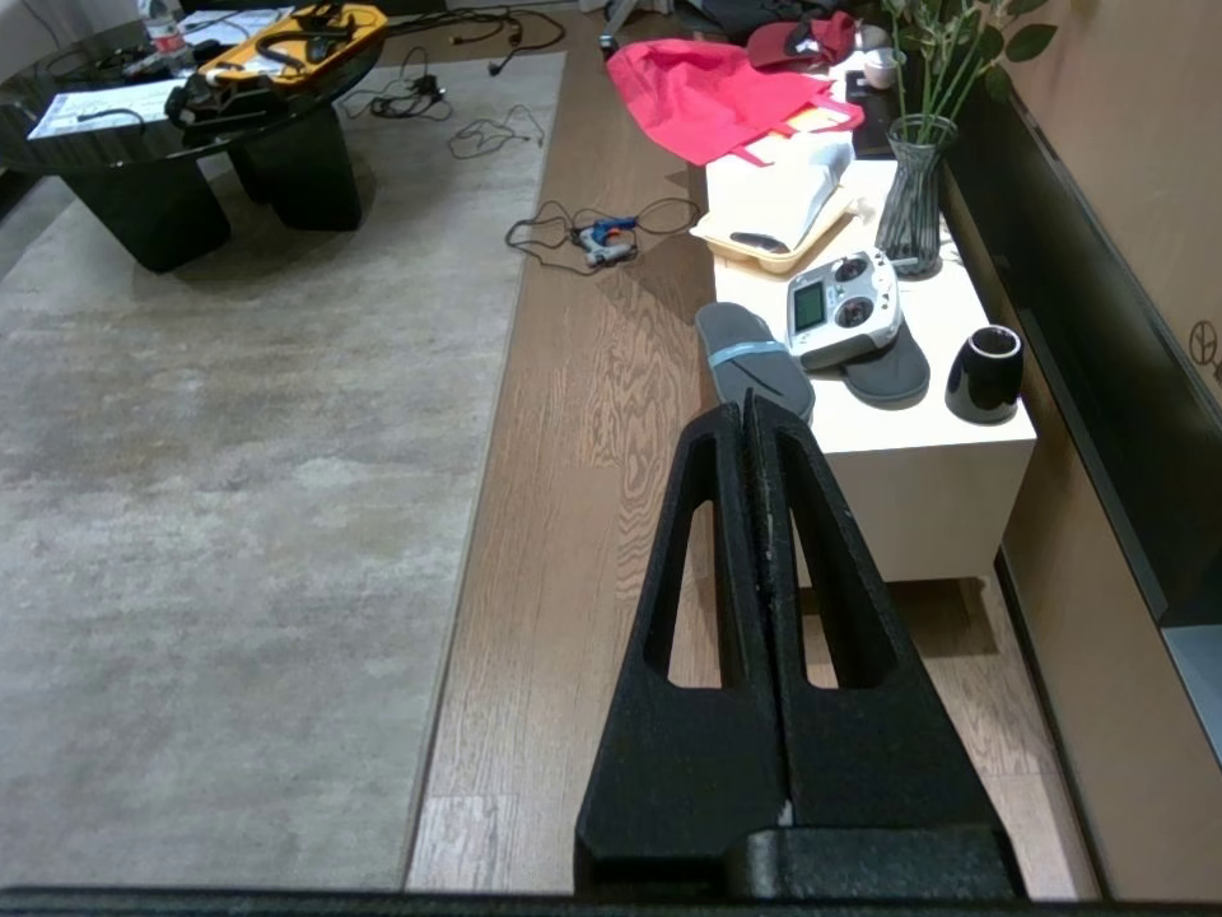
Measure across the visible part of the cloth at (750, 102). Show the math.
Physical size ≈ 42.8 cm
Opposite edges: (625, 102), (839, 102)
Size in pixels = 839 - 625 = 214 px
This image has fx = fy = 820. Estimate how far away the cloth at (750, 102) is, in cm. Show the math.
Distance from the camera = focal length × physical size / size in pixels = 820 × 42.8 / 214 = 164.0 cm
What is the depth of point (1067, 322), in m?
1.09
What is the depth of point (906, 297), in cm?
121.5
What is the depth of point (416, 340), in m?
1.88
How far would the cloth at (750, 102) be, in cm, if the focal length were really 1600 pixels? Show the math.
Distance from the camera = focal length × physical size / size in pixels = 1600 × 42.8 / 214 = 320.0 cm
